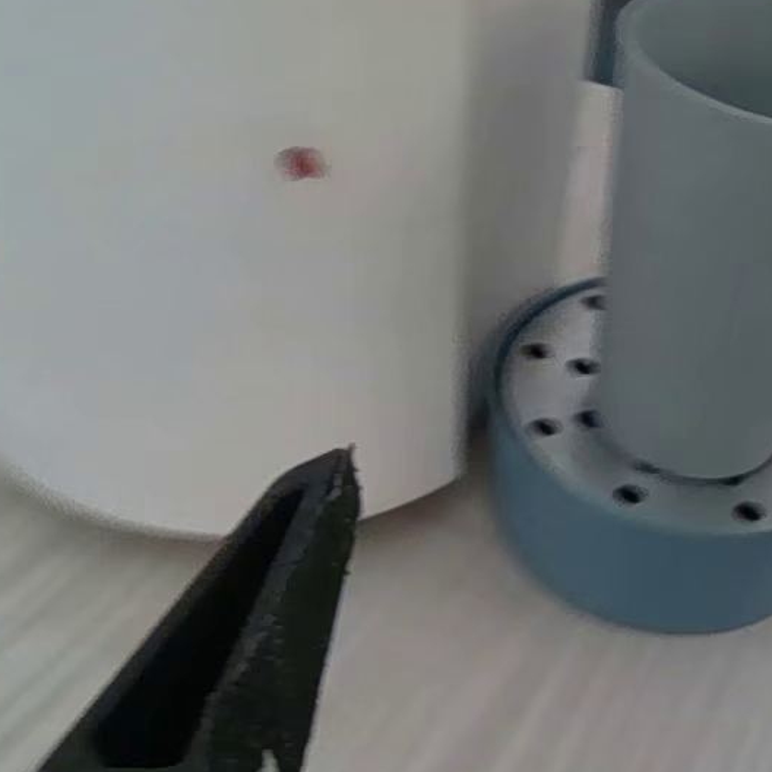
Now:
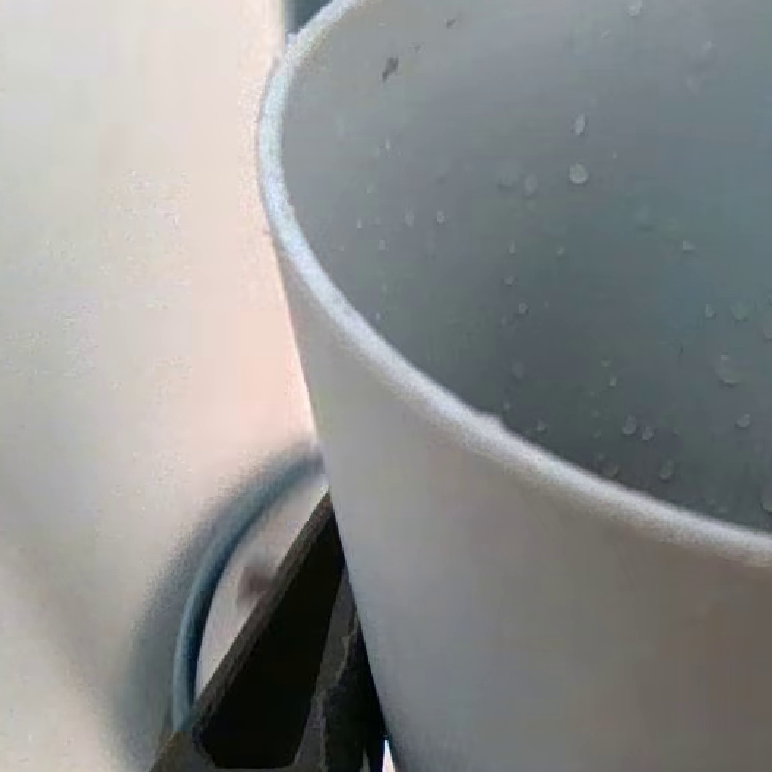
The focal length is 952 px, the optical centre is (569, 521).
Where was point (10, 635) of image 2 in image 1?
[434, 331]
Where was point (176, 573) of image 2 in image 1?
[490, 337]
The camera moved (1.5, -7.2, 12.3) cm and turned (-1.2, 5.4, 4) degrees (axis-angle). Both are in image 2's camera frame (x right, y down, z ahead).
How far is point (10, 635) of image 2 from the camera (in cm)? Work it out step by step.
In image 1: (434, 331)
Lens distortion: small
Corrected for the turn = (434, 331) rotated by (1.2, -5.4, -4) degrees = (326, 320)
Disparity in x = 326 - 10 = 316 px
Pixels from centre = 326 - 569 = -243 px
Depth = (focal length * move right - pixels from centre * move ahead) / disparity = (952 * 1.5 - (-243) * 12.3) / 316 = (1428 - (-2988.9)) / 316 = 4416.9 / 316 = 14.0 cm
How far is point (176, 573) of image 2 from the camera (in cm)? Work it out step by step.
In image 1: (490, 337)
Lens distortion: small
Corrected for the turn = (490, 337) rotated by (1.2, -5.4, -4) degrees = (385, 323)
Disparity in y = 323 - 573 = -250 px
Pixels from centre = 323 - 521 = -198 px
Depth = (focal length * move down - pixels from centre * move ahead) / disparity = (952 * (-7.2) - (-198) * 12.3) / (-250) = (-6854.4 - (-2435.4)) / (-250) = -4419 / (-250) = 17.7 cm
